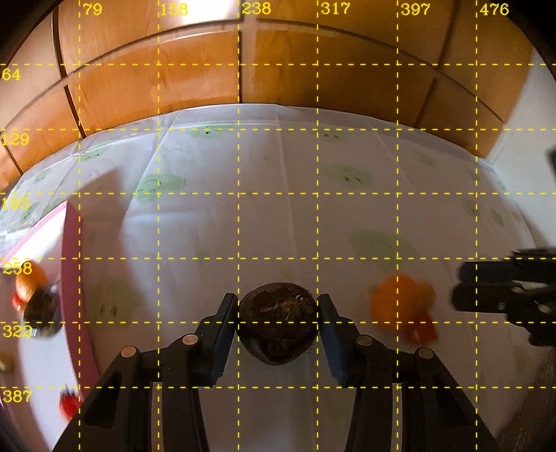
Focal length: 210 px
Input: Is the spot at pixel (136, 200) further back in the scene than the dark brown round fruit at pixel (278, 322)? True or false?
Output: true
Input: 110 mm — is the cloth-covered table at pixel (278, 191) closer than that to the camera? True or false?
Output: false
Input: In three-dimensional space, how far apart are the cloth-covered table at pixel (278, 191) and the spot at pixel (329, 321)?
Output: 137 mm
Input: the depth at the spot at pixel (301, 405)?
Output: 102 mm
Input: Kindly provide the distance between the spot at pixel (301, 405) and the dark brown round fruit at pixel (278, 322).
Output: 65 mm
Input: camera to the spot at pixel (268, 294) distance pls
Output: 104 mm
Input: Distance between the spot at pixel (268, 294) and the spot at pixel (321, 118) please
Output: 310 mm
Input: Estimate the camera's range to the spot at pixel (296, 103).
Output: 332 mm
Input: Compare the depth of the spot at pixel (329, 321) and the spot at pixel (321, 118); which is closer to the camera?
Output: the spot at pixel (329, 321)
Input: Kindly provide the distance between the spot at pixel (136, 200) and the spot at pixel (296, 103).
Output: 317 mm
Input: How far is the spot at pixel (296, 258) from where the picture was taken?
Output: 161 mm
